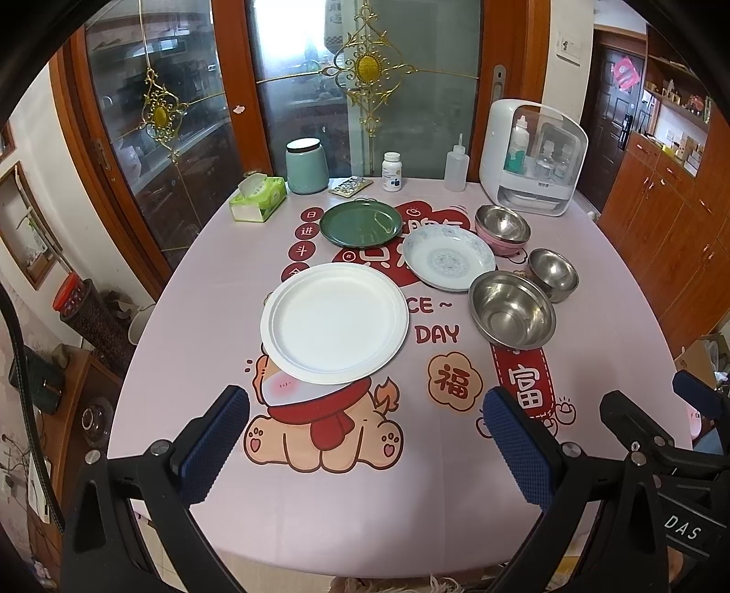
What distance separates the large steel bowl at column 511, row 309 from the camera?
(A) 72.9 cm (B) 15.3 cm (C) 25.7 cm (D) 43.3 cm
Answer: D
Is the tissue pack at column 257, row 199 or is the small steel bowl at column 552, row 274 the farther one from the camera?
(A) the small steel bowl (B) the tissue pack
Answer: B
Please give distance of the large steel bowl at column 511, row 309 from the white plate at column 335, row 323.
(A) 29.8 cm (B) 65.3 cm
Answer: A
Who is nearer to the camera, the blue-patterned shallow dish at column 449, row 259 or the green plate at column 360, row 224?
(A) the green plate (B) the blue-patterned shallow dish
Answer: B
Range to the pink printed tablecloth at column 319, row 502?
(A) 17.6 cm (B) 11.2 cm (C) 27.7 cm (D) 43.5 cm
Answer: C
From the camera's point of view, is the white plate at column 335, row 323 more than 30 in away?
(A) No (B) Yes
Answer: A
